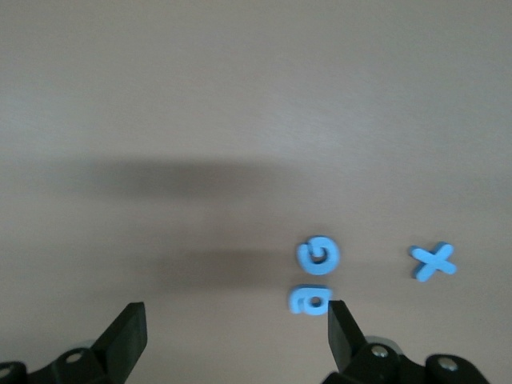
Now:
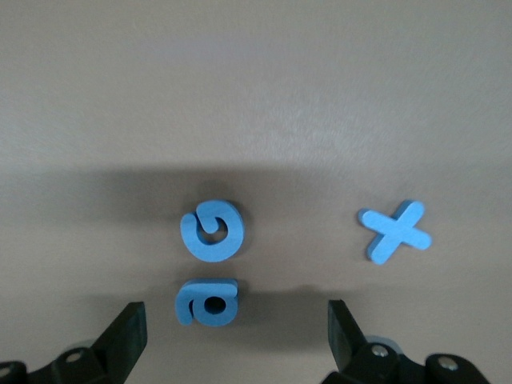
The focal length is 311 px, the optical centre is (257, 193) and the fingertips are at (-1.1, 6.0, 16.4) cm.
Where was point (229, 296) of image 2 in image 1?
[325, 297]
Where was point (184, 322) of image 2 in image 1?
[295, 311]
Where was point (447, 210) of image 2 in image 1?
[468, 250]
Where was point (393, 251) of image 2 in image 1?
[431, 274]
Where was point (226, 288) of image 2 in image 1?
[324, 291]
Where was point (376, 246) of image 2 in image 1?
[420, 270]
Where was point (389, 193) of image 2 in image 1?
[430, 236]
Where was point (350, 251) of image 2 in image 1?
[403, 272]
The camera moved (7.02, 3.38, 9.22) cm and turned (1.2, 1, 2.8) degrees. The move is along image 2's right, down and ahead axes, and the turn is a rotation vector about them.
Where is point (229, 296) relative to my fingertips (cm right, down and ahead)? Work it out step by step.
Match in image 1: (325, 297)
Lens distortion: small
With the camera's turn undone = (325, 297) rotated by (-1.2, -1, -2.8) degrees = (325, 301)
Shift in x = 325 - 229 = 96 px
Pixels from centre = 325 - 257 = 68 px
Depth = (focal length * move right - pixels from centre * move ahead) / shift = (311 * 7.02 - 68 * 9.22) / 96 = (2183.22 - 626.96) / 96 = 1556.26 / 96 = 16.2 cm
Right of the camera = (x - centre x) * depth / focal length = (229 - 257) * 16.2 / 311 = -1.5 cm
Down from the camera = (y - centre y) * depth / focal length = (296 - 193) * 16.2 / 311 = 5.4 cm
From the fingertips = (right, down, depth) - fingertips = (-1.5, 5.4, 16.2) - (-1.1, 6.0, 16.4) = (-0.4, -0.6, -0.2) cm
Would closing now pinch that exact spot? yes
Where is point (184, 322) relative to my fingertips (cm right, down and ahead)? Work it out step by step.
Match in image 1: (295, 311)
Lens distortion: small
With the camera's turn undone = (295, 311) rotated by (-1.2, -1, -2.8) degrees = (296, 316)
Shift in x = 296 - 184 = 112 px
Pixels from centre = 296 - 257 = 39 px
Depth = (focal length * move right - pixels from centre * move ahead) / shift = (311 * 7.02 - 39 * 9.22) / 112 = (2183.22 - 359.58) / 112 = 1823.64 / 112 = 16.3 cm
Right of the camera = (x - centre x) * depth / focal length = (184 - 257) * 16.3 / 311 = -3.8 cm
Down from the camera = (y - centre y) * depth / focal length = (322 - 193) * 16.3 / 311 = 6.8 cm
From the fingertips = (right, down, depth) - fingertips = (-3.8, 6.8, 16.3) - (-1.1, 6.0, 16.4) = (-2.7, 0.8, -0.1) cm
Would closing now pinch that exact spot? maybe
